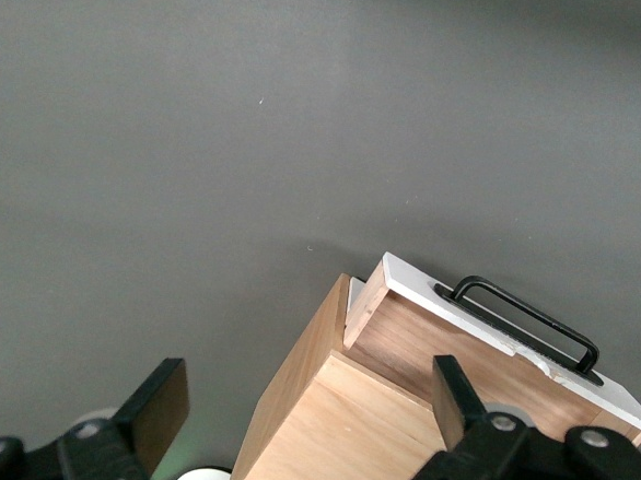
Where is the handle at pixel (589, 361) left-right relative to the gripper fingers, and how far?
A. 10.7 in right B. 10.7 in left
A. 10.7 in right
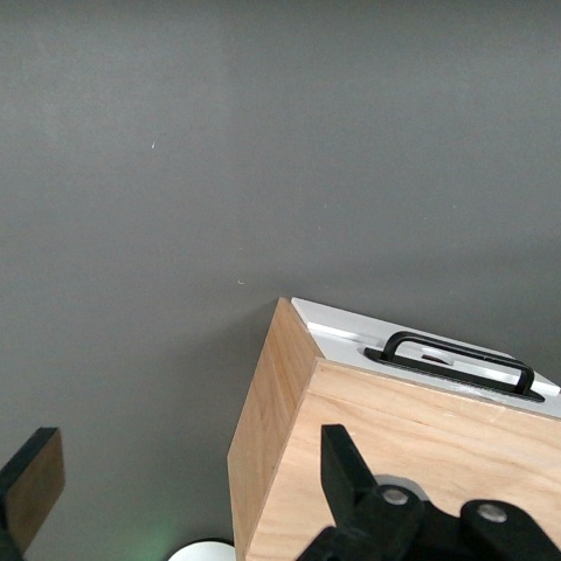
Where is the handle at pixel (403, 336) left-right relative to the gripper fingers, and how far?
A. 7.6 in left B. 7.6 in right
B. 7.6 in right
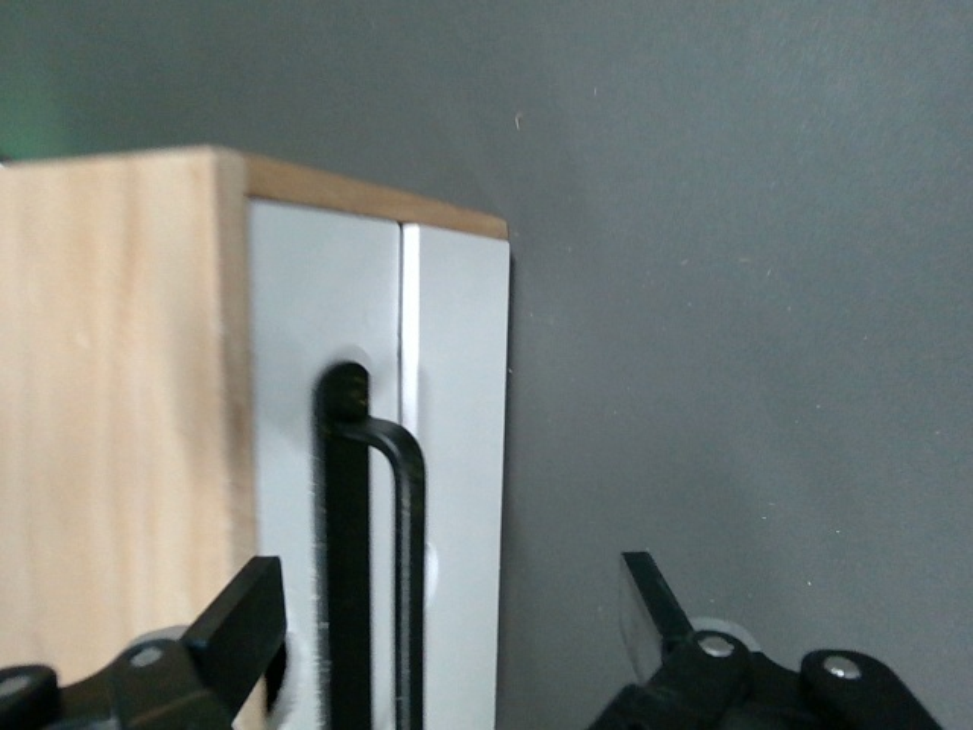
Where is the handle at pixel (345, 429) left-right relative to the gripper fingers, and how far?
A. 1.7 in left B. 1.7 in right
A. 1.7 in left
